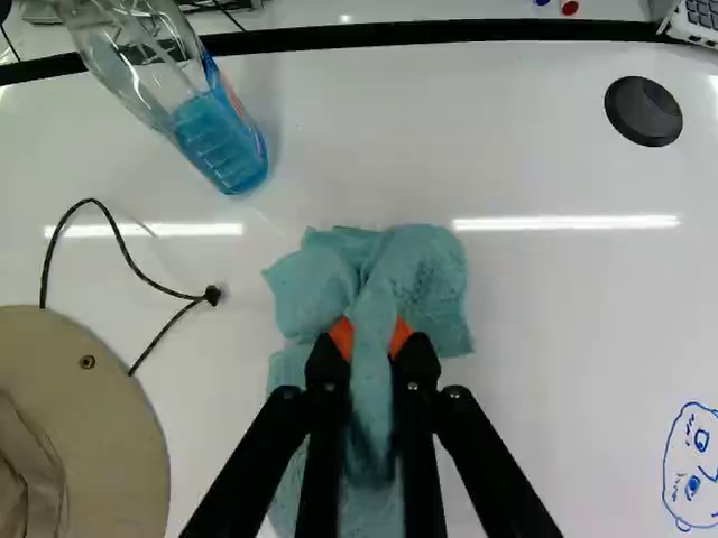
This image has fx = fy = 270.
Compute the norm of the vector from the spot at pixel [108, 321] to the spot at pixel [103, 44]. Answer in m. Just the number.

0.234

The spot at pixel [203, 235] — depth? Answer in m. Just the number.

0.268

Is the spot at pixel [502, 52] nearer to the camera than the spot at pixel [108, 321], or the other way round?

spot at pixel [108, 321]

distance from camera to the spot at pixel [75, 408]? Answer in m. Just the number.

0.236

For this image, determine the depth of the spot at pixel [346, 426]. Answer in m. Just the number.

0.113

Say the depth of the spot at pixel [103, 44]. Answer in m. Just the number.

0.132

Give me the depth of the spot at pixel [147, 499]. Answer in m. Just the number.

0.224

distance the spot at pixel [502, 52] and the spot at pixel [346, 426]
Answer in m. Just the number.

0.403

